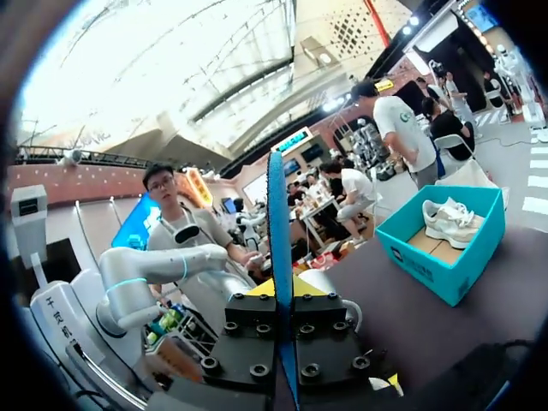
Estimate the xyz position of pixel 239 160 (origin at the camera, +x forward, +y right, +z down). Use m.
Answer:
(7.680, -2.117, -2.242)

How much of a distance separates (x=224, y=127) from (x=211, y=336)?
671.5 cm

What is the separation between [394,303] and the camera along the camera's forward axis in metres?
0.394

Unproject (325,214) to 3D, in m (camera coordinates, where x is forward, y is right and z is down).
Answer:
(2.683, 0.592, 0.059)

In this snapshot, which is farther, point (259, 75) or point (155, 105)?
point (259, 75)

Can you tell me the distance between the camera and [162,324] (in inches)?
50.49

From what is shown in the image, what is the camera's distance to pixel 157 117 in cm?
371.5

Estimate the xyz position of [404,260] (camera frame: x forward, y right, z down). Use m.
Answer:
(0.439, 0.351, 0.149)

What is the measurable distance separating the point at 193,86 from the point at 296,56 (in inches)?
147.96

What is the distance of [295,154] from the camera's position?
7.395 m

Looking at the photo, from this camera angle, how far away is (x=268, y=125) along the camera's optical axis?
21.957 feet

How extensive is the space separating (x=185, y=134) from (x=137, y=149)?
1.668m

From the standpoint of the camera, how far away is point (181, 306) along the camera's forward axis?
1.607 meters

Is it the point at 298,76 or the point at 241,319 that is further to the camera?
the point at 298,76

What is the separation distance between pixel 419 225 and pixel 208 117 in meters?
6.625

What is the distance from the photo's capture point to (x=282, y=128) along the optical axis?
7.341 metres

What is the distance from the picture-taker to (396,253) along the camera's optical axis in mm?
488

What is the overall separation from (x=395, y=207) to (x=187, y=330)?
3.314 m

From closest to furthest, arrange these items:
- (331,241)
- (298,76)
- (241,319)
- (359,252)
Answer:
(241,319)
(359,252)
(331,241)
(298,76)

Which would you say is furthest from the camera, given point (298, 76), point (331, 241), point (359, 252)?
point (298, 76)

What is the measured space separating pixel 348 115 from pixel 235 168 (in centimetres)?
549.4

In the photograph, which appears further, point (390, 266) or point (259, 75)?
point (259, 75)

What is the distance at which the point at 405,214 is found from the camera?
22.32 inches
